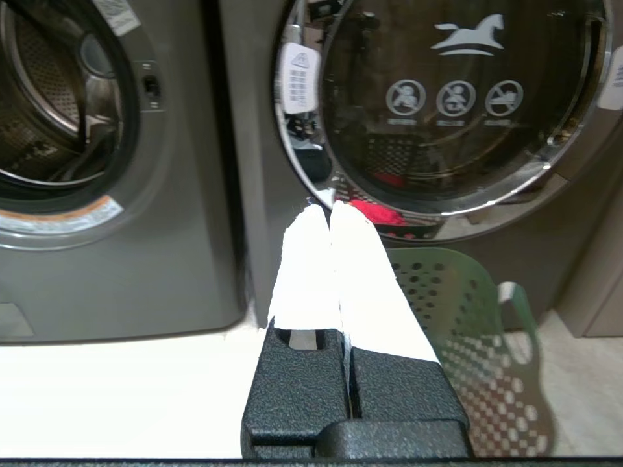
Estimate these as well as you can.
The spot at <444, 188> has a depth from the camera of 28.3 inches.
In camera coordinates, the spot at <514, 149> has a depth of 27.0 inches.
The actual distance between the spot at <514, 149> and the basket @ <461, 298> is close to 10.5 inches.
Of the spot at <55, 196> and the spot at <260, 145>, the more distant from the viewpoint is the spot at <55, 196>.
